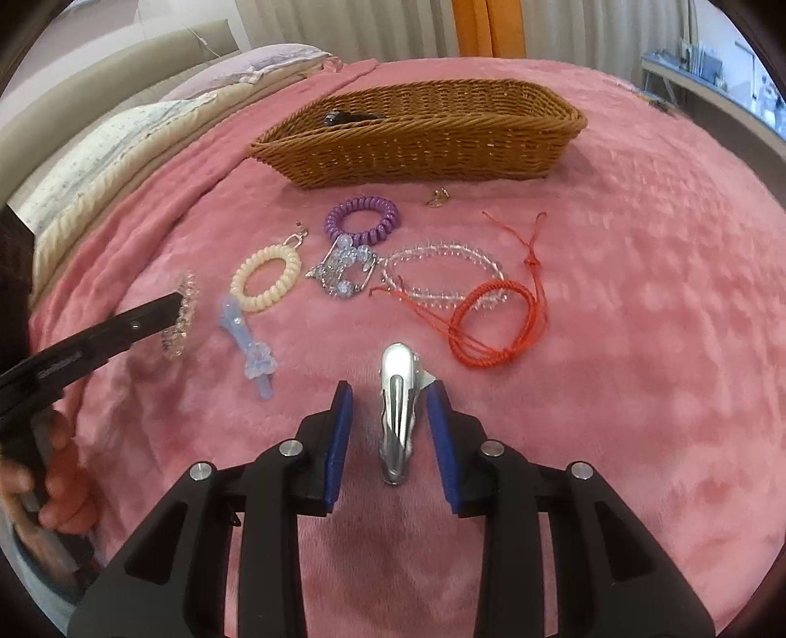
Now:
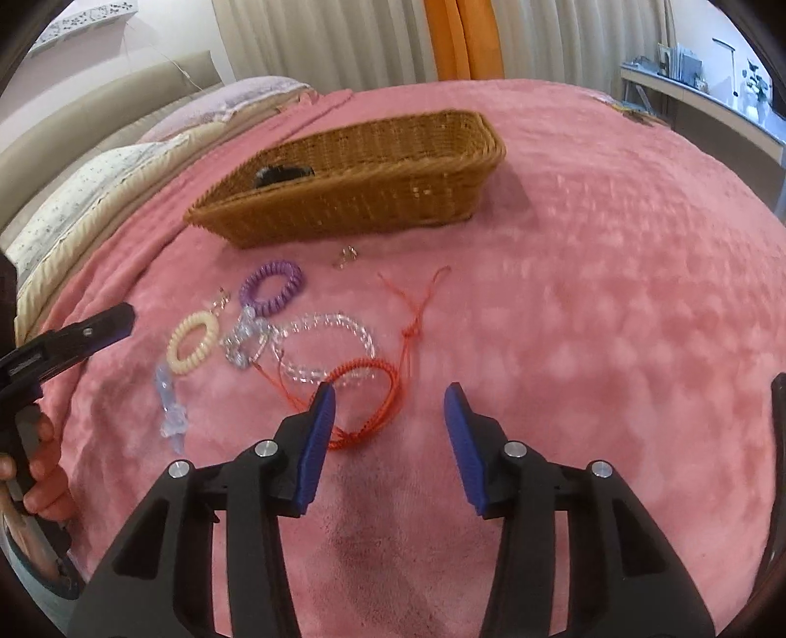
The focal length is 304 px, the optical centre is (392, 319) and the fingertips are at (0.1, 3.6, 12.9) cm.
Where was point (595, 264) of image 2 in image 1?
[657, 226]
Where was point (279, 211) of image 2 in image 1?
[362, 149]
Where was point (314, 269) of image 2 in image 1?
[407, 206]
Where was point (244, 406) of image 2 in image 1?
[359, 335]
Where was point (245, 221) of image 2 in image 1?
[321, 158]
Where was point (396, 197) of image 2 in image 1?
[491, 146]
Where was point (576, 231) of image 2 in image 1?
[637, 197]
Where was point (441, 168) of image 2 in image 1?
[539, 125]
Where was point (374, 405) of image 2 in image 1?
[515, 324]
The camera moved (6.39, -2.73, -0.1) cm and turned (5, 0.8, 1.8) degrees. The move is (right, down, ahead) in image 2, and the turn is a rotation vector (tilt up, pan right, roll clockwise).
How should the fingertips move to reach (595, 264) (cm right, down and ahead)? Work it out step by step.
Match in image 1: (657, 226)
Lens distortion: too large to triangulate
Depth ≈ 16.7 cm
Right of the camera ≈ 13.6 cm
Down from the camera ≈ -3.6 cm
Offset = (right, down, depth) − fingertips = (13.6, -3.6, 16.7) − (0.1, 3.6, 12.9) = (13.5, -7.2, 3.8) cm
Would the fingertips close on that exact spot? no
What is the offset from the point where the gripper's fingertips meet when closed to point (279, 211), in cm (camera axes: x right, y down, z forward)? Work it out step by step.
Match in image 1: (362, 149)
Lens distortion: too large to triangulate
Depth ≈ 21.9 cm
Right of the camera ≈ -9.0 cm
Down from the camera ≈ -8.6 cm
Offset = (right, down, depth) − fingertips = (-9.0, -8.6, 21.9) − (0.1, 3.6, 12.9) = (-9.1, -12.2, 9.0) cm
Would the fingertips close on that exact spot? no
